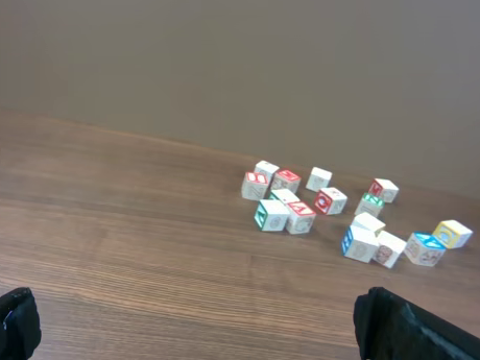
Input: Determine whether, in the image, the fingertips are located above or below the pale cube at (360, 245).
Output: Below
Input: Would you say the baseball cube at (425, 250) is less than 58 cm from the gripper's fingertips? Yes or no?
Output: Yes
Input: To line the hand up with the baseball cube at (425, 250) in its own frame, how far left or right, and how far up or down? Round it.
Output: 28 cm to the right, 19 cm down
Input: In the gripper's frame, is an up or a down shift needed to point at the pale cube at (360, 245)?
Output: Down
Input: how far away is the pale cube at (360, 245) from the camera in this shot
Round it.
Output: 41 cm
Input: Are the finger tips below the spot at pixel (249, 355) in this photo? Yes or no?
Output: No
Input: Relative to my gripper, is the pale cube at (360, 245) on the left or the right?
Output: Right
